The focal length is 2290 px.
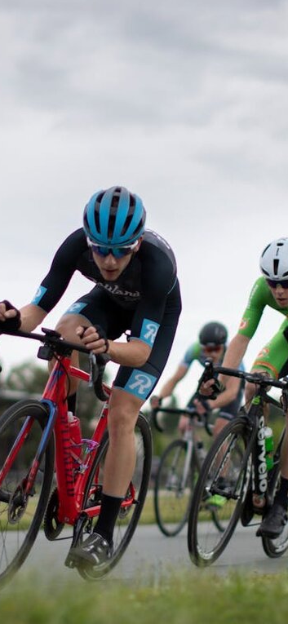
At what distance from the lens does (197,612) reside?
823 centimetres

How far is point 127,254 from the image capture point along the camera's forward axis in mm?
12601

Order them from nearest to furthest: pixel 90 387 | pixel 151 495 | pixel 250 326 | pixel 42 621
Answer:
1. pixel 42 621
2. pixel 90 387
3. pixel 250 326
4. pixel 151 495

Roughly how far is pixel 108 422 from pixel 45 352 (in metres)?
1.03

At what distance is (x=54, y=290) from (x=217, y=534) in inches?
184

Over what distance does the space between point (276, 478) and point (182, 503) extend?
8772 millimetres

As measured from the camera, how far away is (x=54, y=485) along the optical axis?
13397 mm

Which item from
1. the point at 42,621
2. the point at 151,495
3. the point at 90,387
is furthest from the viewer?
the point at 151,495

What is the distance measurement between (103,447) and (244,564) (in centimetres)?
338

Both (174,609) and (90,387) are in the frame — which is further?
(90,387)

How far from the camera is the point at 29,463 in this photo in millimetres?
12335

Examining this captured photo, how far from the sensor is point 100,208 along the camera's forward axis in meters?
12.5

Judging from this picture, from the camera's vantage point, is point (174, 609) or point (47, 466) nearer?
point (174, 609)

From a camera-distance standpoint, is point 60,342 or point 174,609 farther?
point 60,342

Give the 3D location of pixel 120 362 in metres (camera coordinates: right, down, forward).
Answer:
(-0.13, 0.27, 12.40)

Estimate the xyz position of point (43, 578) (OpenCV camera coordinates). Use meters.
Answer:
(-0.38, 1.02, 8.74)

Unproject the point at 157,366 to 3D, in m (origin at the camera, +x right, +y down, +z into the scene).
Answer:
(0.08, 0.33, 13.73)

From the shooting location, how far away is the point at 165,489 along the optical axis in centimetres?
2861

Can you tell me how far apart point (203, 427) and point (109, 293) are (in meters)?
14.8

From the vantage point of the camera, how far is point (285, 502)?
17.9 m

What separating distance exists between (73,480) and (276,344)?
5.97 metres

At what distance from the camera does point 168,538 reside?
23.9m

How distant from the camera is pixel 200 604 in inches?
344
